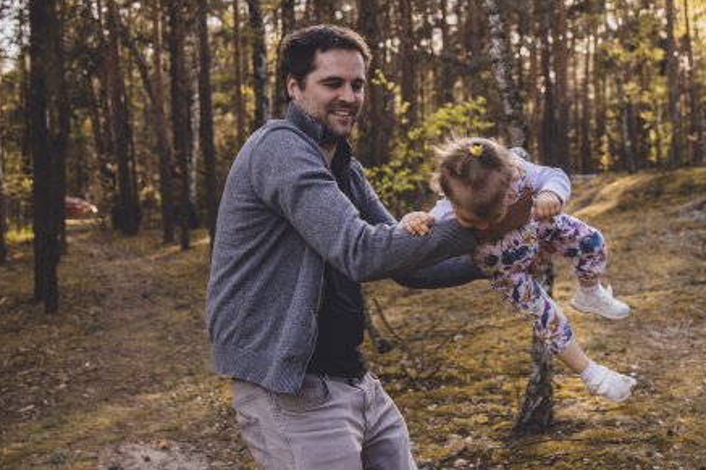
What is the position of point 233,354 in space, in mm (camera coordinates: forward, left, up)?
(2436, 372, -379)

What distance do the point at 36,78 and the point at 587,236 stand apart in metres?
12.3

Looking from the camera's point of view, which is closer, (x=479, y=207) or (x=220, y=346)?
(x=479, y=207)

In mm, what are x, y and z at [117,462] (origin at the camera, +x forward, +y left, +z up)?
(7085, 2100, -2055)

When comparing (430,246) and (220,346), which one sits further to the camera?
(220,346)

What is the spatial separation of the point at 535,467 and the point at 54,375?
7410mm

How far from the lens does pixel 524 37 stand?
26.3 metres

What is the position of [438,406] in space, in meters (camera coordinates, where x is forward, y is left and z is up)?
(7.29, -0.87, -1.69)

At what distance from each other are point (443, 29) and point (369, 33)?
11.7 metres

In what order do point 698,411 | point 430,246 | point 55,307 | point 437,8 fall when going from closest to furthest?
point 430,246 → point 698,411 → point 55,307 → point 437,8

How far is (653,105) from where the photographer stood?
1242 inches

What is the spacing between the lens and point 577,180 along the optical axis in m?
25.0

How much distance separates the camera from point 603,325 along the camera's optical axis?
356 inches

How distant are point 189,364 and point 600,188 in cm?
1573

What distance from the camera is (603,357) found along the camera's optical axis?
7.84 m

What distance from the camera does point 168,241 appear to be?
2206 centimetres

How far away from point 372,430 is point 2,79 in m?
27.4

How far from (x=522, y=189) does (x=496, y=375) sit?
5892 mm

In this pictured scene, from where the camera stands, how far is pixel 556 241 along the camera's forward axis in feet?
11.4

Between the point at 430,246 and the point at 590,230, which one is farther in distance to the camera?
the point at 590,230

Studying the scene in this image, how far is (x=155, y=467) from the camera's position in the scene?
688cm

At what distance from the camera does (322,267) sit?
7.74ft

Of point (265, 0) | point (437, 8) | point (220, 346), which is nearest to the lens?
point (220, 346)
